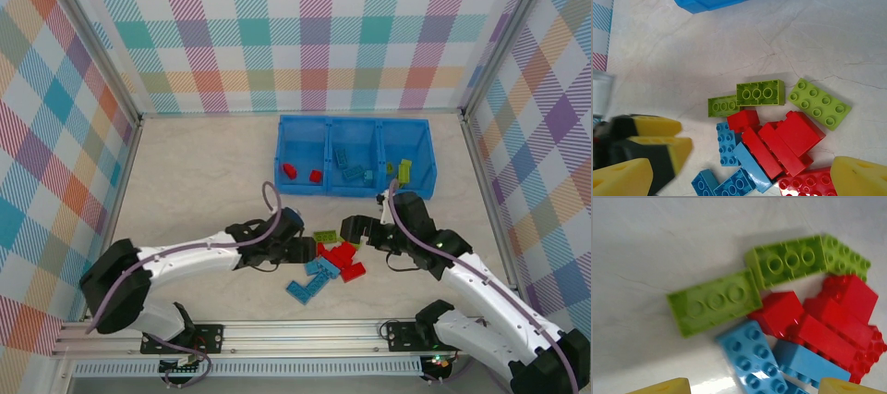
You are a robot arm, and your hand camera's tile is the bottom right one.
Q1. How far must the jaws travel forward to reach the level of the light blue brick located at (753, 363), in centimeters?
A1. 4.8

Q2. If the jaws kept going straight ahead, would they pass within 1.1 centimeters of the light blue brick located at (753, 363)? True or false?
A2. false

